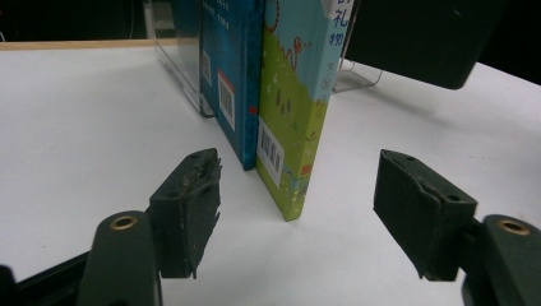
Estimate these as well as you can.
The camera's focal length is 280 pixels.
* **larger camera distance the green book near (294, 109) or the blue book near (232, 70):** blue book
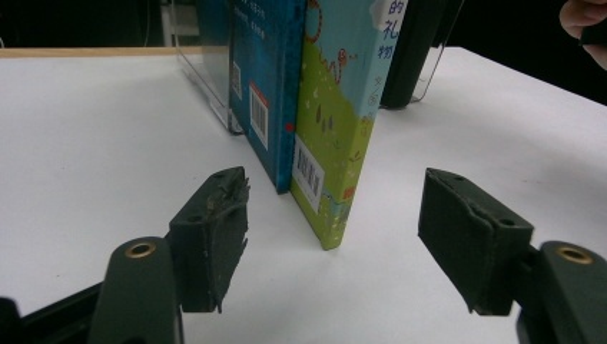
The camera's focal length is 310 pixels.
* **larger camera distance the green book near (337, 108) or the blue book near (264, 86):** blue book
